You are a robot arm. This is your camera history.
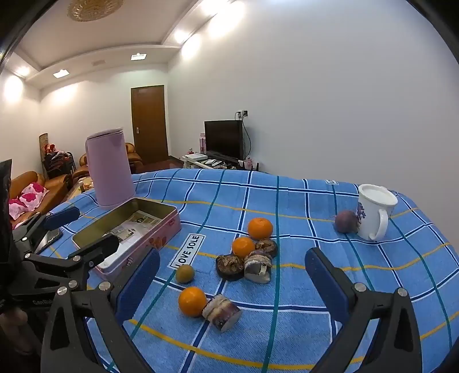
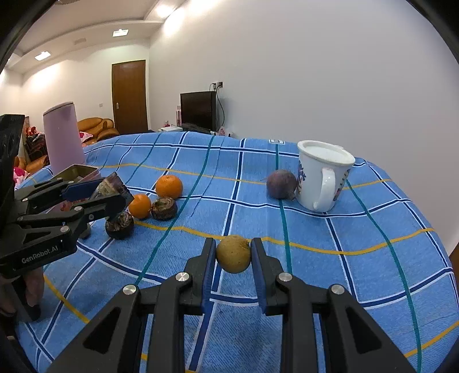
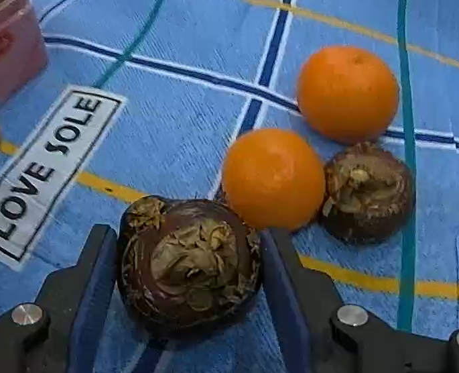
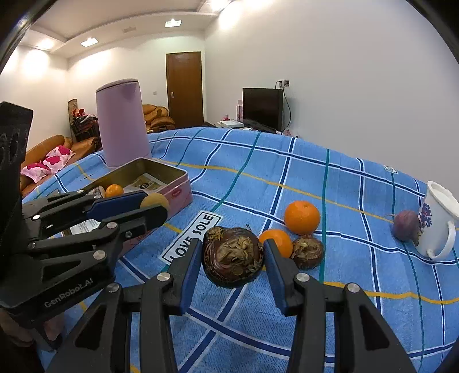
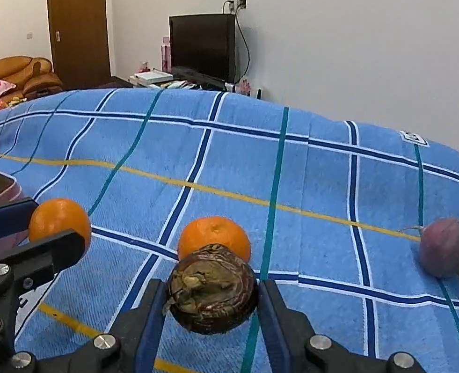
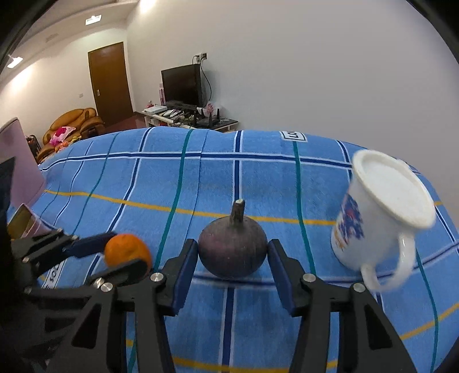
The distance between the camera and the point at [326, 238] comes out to 18 centimeters.
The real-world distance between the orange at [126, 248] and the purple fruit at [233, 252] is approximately 11 centimeters.
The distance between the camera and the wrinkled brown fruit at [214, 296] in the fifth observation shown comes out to 11 centimeters.
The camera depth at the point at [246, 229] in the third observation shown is 12 centimeters.
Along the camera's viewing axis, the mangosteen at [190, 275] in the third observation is 10 centimeters out.
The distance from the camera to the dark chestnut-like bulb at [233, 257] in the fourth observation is 10 centimeters.
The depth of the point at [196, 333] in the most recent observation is 11 centimeters.
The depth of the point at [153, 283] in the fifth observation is 11 centimeters.
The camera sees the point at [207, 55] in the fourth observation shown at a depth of 306 centimeters.
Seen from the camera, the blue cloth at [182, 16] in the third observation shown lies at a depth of 23 centimeters.
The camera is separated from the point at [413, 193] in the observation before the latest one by 24 centimeters.
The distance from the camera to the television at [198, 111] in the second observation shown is 183 centimeters.
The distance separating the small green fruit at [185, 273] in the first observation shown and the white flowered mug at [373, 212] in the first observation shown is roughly 35 centimeters.
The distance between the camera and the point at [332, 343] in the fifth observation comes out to 7 centimeters.
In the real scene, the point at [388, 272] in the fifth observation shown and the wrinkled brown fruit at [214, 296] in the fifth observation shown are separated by 15 centimeters, point to point.
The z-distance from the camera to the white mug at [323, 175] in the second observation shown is 21 centimeters.
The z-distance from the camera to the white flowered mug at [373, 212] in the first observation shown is 26 centimeters.
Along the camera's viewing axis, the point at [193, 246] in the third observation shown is 11 centimeters out.
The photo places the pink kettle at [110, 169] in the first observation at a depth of 40 centimeters.
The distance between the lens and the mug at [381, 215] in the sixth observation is 10 centimeters.
